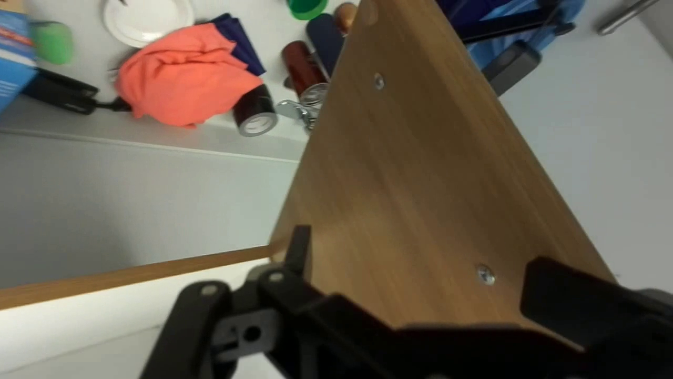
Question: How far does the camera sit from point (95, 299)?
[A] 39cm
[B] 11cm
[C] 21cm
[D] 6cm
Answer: A

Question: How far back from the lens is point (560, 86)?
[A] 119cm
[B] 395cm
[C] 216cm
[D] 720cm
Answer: A

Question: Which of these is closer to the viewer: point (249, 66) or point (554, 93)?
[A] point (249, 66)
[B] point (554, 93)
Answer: A

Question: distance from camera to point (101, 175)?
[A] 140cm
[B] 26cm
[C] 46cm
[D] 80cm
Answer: D

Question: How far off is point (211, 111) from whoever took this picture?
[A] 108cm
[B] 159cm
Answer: A

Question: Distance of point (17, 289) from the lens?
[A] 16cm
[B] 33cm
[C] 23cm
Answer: B

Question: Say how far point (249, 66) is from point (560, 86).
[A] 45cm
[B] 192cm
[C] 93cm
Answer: C

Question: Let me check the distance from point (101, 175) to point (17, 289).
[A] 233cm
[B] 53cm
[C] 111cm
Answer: B

